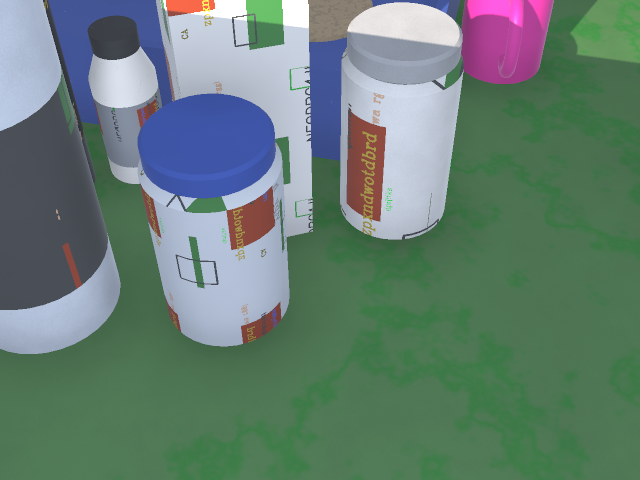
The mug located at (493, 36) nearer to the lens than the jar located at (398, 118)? No
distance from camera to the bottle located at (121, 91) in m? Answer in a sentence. I'd estimate 0.516 m.
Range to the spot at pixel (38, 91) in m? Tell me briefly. About 0.371 m from the camera.
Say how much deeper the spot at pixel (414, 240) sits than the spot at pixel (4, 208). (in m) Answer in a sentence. Depth difference is 0.139 m.
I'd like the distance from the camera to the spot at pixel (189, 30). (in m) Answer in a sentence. The camera is 0.409 m from the spot at pixel (189, 30).
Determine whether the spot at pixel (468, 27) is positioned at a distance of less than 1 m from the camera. Yes
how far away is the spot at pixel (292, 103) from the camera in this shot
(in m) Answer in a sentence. I'd estimate 0.459 m.
